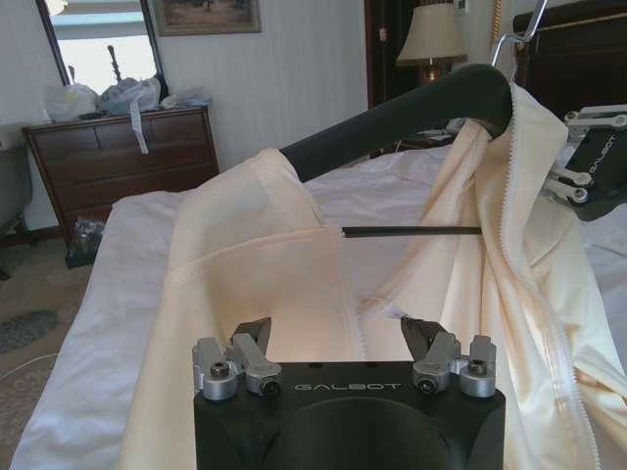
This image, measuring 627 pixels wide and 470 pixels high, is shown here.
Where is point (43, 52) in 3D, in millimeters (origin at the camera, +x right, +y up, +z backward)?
(-1938, 1342, -2733)

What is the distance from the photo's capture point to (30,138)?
2.48 m

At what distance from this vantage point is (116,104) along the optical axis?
2687mm

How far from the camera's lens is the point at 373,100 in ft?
12.05

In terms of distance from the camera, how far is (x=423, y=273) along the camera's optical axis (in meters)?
0.34

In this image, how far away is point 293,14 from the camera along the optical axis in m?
3.29

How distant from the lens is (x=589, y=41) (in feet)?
5.70

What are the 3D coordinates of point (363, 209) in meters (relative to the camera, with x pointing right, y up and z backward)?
(0.149, 0.096, -1.185)

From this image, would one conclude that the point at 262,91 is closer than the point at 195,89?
No

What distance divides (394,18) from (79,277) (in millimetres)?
3309

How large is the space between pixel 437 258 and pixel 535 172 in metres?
0.10

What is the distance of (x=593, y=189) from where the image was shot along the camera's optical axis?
28.6 centimetres

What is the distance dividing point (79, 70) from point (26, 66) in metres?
0.33

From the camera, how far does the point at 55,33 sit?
2710mm

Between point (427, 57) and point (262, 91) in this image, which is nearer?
point (427, 57)

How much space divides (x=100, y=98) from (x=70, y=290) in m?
1.40

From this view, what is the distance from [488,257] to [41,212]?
11.864 ft

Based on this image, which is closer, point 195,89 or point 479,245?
point 479,245

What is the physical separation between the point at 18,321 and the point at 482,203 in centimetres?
237.7

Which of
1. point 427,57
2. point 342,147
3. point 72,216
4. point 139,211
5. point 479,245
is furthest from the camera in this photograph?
point 72,216

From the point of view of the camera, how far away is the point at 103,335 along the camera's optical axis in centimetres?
65.1

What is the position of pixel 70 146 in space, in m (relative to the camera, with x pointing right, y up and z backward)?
(-1.652, 0.633, -2.581)

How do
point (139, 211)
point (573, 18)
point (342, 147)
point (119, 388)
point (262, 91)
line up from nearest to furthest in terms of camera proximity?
point (342, 147) < point (119, 388) < point (139, 211) < point (573, 18) < point (262, 91)
